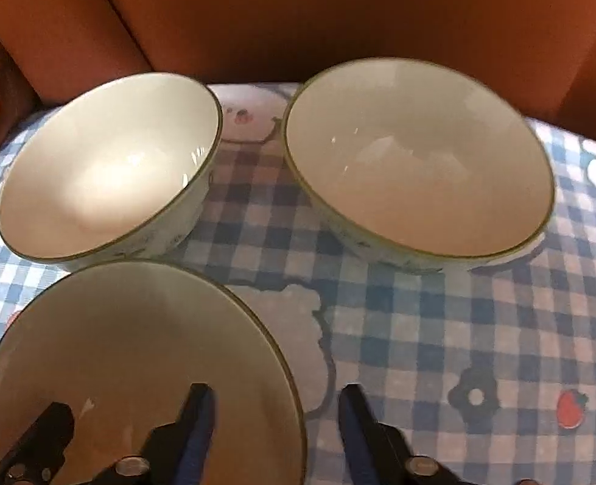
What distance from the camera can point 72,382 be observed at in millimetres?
128

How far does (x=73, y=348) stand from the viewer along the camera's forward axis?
5.10 inches

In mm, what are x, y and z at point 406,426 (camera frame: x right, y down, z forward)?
(53, 85, 157)

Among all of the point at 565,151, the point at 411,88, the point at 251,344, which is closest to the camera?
the point at 251,344

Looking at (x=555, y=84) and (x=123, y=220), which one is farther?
(x=555, y=84)

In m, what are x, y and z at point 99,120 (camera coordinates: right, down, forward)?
(-0.116, -0.077, 0.194)

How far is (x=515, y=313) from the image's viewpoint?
0.184m

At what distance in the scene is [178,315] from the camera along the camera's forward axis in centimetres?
13.2

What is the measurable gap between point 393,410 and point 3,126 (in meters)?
0.408

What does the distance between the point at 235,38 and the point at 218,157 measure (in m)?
0.102

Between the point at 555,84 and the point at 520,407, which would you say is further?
the point at 555,84

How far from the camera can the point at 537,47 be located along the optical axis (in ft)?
0.684

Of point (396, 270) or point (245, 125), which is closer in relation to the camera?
point (396, 270)

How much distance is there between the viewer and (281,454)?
105 mm

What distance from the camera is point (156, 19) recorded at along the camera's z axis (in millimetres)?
239

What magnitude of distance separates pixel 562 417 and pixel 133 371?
21.9 centimetres

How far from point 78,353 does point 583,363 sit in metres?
0.264

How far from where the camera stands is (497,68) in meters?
0.239

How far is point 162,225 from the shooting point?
144 mm

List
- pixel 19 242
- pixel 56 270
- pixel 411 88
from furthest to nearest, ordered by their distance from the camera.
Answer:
pixel 56 270 > pixel 411 88 > pixel 19 242

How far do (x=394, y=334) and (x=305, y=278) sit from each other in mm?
55

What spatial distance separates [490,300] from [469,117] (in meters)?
0.100

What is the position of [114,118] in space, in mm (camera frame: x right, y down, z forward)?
(-106, -77, 196)
